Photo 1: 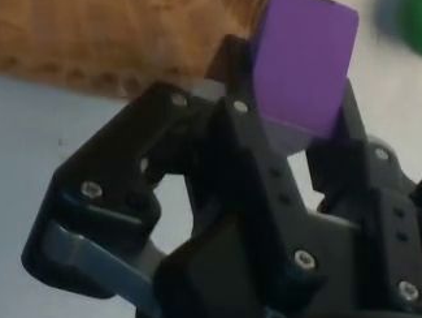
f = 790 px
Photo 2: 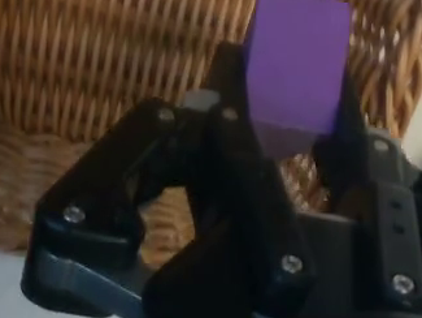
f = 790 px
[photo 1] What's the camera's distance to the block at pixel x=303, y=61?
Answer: 22.3 cm, roughly.
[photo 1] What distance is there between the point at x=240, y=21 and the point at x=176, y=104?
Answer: My estimate is 17.5 cm.
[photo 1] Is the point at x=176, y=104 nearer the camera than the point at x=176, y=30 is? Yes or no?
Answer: yes
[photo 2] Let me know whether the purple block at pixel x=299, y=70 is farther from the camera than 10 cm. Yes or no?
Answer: yes
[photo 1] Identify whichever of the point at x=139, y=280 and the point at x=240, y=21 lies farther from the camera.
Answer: It would be the point at x=240, y=21.
